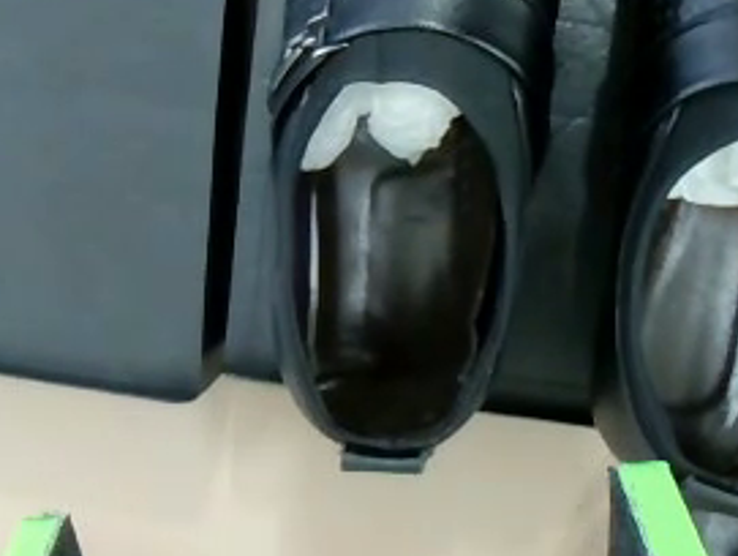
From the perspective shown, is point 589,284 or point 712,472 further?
point 589,284

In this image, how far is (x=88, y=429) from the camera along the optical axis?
0.429 m

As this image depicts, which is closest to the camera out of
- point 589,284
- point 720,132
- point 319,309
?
point 720,132

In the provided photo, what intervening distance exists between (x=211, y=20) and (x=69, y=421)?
19.9 cm

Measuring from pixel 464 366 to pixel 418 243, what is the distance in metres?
0.051

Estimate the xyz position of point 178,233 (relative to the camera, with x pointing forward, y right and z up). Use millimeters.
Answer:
(351, -68, 16)

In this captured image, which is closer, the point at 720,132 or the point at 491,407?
the point at 720,132

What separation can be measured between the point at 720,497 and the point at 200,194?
7.94 inches

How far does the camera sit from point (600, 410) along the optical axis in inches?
12.30

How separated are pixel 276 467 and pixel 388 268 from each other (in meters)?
0.145

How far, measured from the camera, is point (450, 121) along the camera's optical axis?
301 mm

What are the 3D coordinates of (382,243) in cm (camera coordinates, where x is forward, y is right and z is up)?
(31.7, 0.4, 1.1)

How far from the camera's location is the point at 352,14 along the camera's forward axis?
253 mm

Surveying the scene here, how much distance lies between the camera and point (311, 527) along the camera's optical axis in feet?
1.387

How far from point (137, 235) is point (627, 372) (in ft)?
0.598

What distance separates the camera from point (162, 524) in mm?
426

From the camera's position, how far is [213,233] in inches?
13.89

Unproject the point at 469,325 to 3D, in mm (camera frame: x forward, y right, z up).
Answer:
(292, 30, -14)

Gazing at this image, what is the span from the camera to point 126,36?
13.22 inches

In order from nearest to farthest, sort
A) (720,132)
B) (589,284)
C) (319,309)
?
1. (720,132)
2. (319,309)
3. (589,284)

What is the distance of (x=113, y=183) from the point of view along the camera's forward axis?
13.73 inches

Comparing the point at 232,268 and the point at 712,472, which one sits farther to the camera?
the point at 232,268

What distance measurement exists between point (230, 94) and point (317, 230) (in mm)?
68
